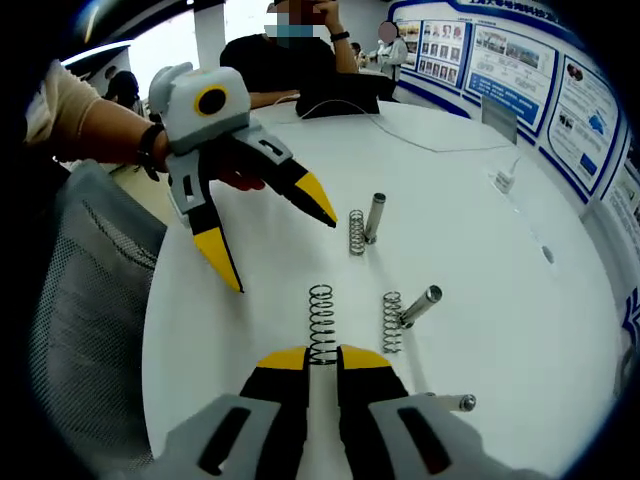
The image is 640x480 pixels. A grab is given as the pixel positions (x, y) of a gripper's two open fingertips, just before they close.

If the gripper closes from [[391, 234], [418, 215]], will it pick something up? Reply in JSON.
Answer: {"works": false, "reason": "misses"}

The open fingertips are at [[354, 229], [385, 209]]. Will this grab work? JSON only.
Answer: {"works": true}

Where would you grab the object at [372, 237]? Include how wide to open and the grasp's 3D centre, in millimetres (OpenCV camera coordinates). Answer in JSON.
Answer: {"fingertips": [[352, 229], [392, 213]], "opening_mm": 49, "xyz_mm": [48, -25, 197]}

